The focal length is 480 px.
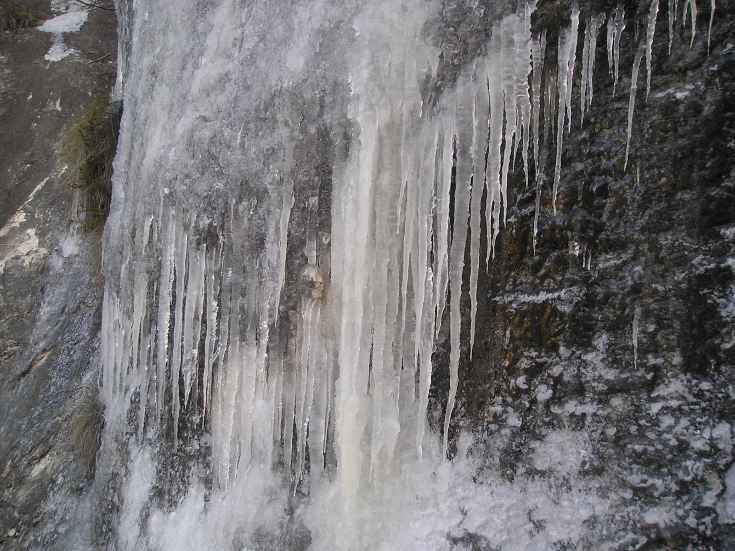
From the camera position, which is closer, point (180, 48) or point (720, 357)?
point (720, 357)

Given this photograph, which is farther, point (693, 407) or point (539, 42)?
point (539, 42)

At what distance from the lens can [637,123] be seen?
148 cm

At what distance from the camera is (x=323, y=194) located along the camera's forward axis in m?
2.18

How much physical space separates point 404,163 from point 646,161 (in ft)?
2.63

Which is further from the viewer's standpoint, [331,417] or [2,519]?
[2,519]

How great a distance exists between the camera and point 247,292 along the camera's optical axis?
2361 millimetres

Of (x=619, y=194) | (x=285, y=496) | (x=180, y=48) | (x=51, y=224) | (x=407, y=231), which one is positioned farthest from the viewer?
(x=51, y=224)

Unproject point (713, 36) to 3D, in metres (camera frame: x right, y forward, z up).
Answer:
(0.98, 1.36, 0.67)

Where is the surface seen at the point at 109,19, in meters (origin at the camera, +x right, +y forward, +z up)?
(-2.68, 5.00, 2.65)

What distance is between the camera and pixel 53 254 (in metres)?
3.95

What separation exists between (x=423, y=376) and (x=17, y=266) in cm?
370

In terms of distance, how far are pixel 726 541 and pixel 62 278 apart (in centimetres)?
435

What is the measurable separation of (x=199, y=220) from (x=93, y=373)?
1.86 m

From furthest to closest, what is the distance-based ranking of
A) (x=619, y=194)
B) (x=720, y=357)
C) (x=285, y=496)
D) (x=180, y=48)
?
(x=180, y=48)
(x=285, y=496)
(x=619, y=194)
(x=720, y=357)

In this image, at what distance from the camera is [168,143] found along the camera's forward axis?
2.89m

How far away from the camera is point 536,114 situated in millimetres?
1605

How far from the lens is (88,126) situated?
13.1ft

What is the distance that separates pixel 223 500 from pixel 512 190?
1.99 metres

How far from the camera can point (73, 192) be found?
4.01 m

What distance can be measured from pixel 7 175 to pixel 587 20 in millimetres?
4519

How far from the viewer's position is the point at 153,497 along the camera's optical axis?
2.77 m

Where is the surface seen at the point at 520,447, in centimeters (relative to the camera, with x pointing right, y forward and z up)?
(50, 158, -56)
